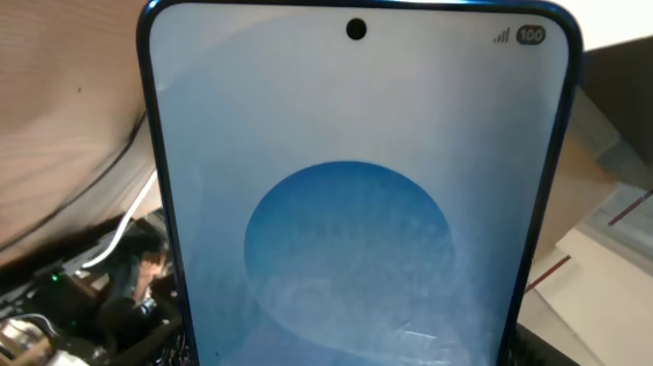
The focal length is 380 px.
### wrist camera vertical offset from the gripper axis to the phone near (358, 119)
Answer in centimetres. Use a full sentence.
For the arm to point straight at the phone, its up/down shift in the gripper's own frame is 5.7 cm up.

### how much do we shift the wrist sideways to center the fingers on the phone
Answer in centimetres. Use a full sentence.
The side-to-side move that centers the gripper on the phone is 0.3 cm right.

